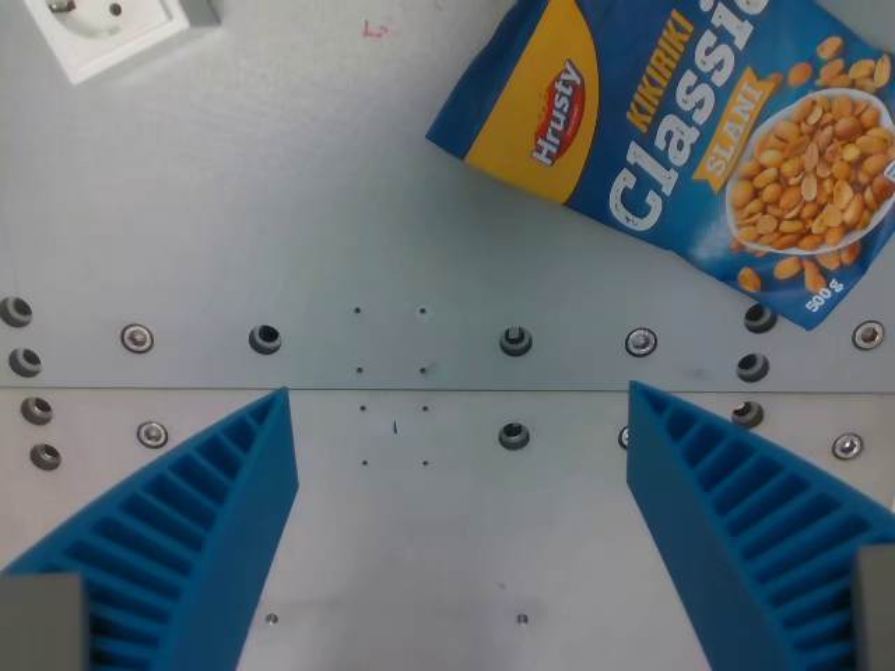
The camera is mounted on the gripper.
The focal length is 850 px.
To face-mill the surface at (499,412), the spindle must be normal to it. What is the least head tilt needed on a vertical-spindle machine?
0°.
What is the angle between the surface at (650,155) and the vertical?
86°.
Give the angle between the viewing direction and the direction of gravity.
21°.
